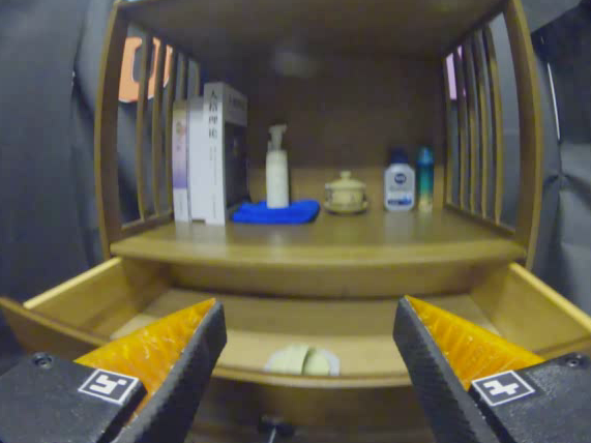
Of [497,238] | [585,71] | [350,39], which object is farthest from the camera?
[585,71]

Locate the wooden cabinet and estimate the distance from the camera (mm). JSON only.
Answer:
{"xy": [314, 139], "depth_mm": 677}

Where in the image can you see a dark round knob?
[271, 434]

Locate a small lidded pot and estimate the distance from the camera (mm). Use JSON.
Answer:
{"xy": [346, 195], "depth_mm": 615}

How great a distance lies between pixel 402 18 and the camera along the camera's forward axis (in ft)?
1.269

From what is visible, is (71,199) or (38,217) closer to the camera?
(38,217)

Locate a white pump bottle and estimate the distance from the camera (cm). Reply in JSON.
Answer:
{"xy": [276, 169], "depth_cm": 65.2}

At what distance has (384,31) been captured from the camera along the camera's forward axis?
1.473 feet

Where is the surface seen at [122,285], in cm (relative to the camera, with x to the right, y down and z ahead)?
(-23.6, 10.8, 40.7)

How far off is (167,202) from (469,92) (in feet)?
1.892

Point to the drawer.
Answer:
[308, 396]

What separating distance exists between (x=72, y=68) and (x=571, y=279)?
5.983 ft

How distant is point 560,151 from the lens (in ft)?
2.470

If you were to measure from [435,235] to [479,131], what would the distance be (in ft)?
0.655

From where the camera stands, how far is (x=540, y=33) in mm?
689

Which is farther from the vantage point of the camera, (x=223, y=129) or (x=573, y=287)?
(x=573, y=287)

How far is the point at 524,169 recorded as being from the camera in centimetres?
31.8

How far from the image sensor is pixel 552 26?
0.628m

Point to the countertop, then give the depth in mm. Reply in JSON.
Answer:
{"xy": [319, 243], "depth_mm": 444}

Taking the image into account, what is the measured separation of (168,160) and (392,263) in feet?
1.411

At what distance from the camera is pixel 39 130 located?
81.9cm

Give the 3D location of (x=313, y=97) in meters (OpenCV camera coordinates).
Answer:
(0.035, -0.296, 0.654)

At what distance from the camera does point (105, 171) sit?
37.9 centimetres
